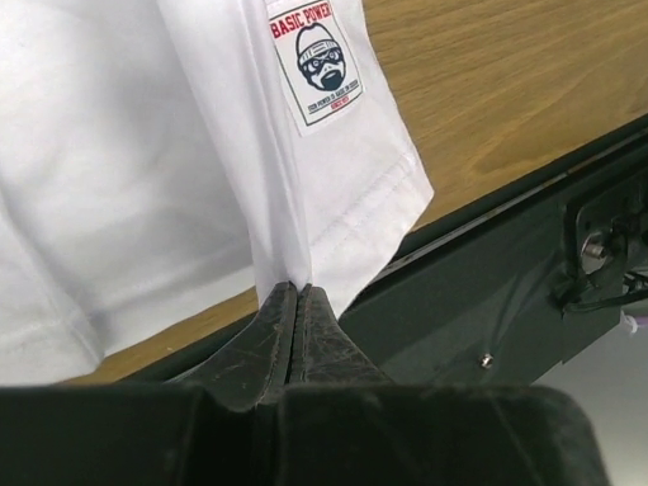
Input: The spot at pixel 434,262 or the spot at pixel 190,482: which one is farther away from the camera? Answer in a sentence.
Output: Between the spot at pixel 434,262 and the spot at pixel 190,482, the one lying at greater depth is the spot at pixel 434,262.
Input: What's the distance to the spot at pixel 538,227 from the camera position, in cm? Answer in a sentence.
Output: The spot at pixel 538,227 has a depth from the camera of 29.4 centimetres.
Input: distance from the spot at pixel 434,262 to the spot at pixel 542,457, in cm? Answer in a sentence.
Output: Between the spot at pixel 434,262 and the spot at pixel 542,457, the distance is 22.6 centimetres.
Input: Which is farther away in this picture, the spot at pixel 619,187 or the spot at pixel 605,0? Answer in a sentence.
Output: Of the spot at pixel 619,187 and the spot at pixel 605,0, the more remote from the camera is the spot at pixel 619,187.
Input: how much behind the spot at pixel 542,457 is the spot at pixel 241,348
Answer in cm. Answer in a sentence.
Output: Subtracting the depth of the spot at pixel 542,457 from that of the spot at pixel 241,348 gives 6.4 centimetres.
